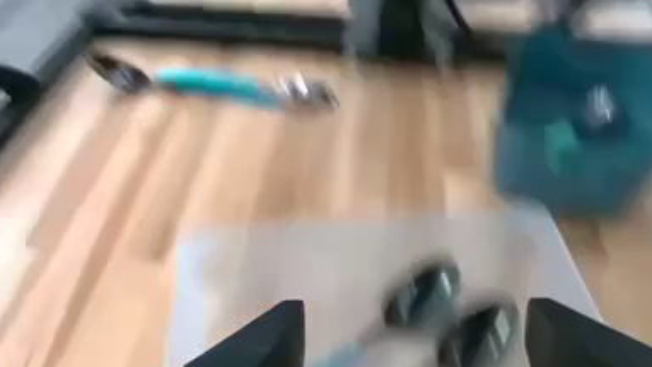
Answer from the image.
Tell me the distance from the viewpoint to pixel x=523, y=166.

Looking through the camera, pixel x=523, y=166 is about 17.8 inches away.

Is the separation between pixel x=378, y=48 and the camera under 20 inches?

No

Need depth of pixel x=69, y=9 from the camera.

From where the picture was taken, pixel x=69, y=9 is about 105.3 inches away.

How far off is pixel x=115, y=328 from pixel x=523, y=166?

The segment joining pixel x=523, y=166 and pixel x=115, y=328 has a length of 13.3 inches.

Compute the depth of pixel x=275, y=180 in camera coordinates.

Pixel x=275, y=180 lies at roughly 19.8 inches from the camera.

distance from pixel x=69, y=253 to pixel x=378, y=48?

Straight-line distance, pixel x=69, y=253 to pixel x=378, y=48: 15.5 inches.

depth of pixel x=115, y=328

Relative to the camera, pixel x=115, y=328 sits at a depth of 15.3 inches.

